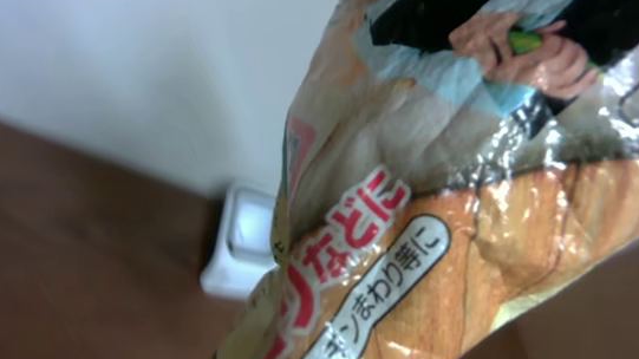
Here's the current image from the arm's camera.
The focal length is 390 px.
From where this photo was taken, how far away is the spot at pixel <282, 86>?
A) 12.3 cm B) 43.8 cm C) 23.2 cm
Answer:
B) 43.8 cm
From where this photo was taken, how far away is the spot at pixel <341, 170>?
A) 12.7 cm B) 7.3 cm
Answer:
B) 7.3 cm
From where this photo was taken, how far away is the spot at pixel <546, 221>?
A) 6.4 cm B) 14.1 cm
Answer:
A) 6.4 cm
From where this photo was taken, how far away is the spot at pixel <268, 152>?
A) 23.8 cm B) 51.8 cm C) 10.9 cm
Answer:
B) 51.8 cm
From where this photo was taken, how far away is the spot at pixel <157, 195>?
A) 37.9 cm B) 53.9 cm
Answer:
B) 53.9 cm
From where this photo was taken, how far away is the spot at pixel <221, 305>?
A) 145.8 cm B) 246.8 cm C) 50.9 cm D) 86.2 cm
Answer:
C) 50.9 cm
